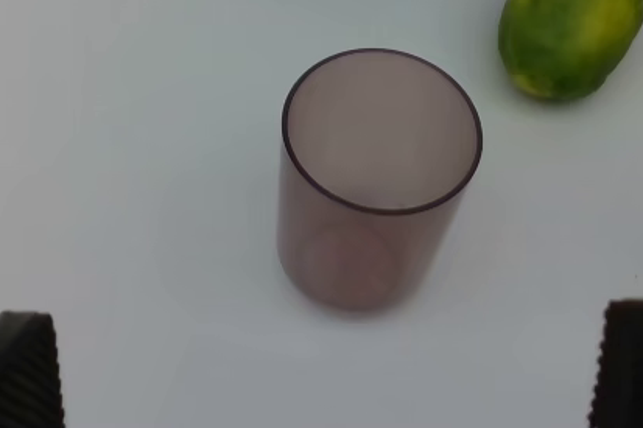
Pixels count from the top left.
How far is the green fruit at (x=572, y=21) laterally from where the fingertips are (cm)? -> right: 11.9
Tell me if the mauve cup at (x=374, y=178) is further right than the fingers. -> yes
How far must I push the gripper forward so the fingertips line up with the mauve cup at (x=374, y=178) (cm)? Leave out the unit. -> 24.2
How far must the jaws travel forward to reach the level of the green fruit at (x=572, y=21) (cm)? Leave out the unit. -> 30.6
